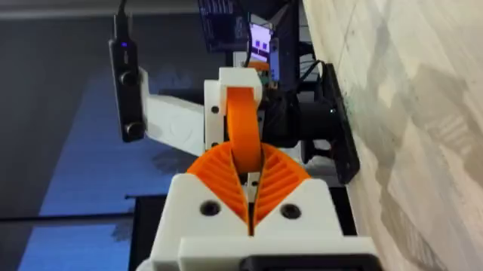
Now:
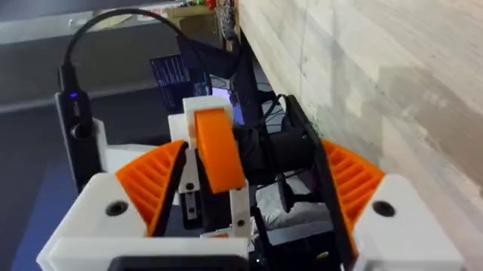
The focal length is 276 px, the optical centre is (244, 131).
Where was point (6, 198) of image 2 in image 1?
[55, 101]
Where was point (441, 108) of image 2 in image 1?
[464, 133]
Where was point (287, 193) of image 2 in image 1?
[308, 144]
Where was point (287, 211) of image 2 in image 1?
[306, 161]
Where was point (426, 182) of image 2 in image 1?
[430, 191]
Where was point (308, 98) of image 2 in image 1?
[345, 72]
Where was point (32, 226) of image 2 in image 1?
[76, 130]
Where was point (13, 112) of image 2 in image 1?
[60, 20]
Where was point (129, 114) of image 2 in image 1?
[168, 37]
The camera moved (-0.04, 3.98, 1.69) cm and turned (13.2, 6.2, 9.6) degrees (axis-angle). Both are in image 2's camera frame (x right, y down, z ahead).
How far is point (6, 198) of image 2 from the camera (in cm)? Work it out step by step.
Same point in image 1: (55, 101)
Lens distortion: small
Without the rotation = (55, 101) rotated by (-13.2, -6.2, -9.6) degrees = (7, 203)
Disparity in y = 203 − 198 = 5 px, too small to triangulate
Depth ≈ 225.4 cm
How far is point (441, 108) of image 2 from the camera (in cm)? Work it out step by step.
Same point in image 1: (464, 133)
Lens distortion: small
Without the rotation = (464, 133) rotated by (-13.2, -6.2, -9.6) degrees = (424, 162)
Disparity in y = 162 − 108 = 54 px
Pixels from centre = 162 − 131 = 31 px
Depth = (focal length × move down − pixels from centre × move ahead) / disparity = (276 × 3.98 − 31 × 1.69) / 54 = (1098.48 − 52.39) / 54 = 1046.09 / 54 = 19.4 cm
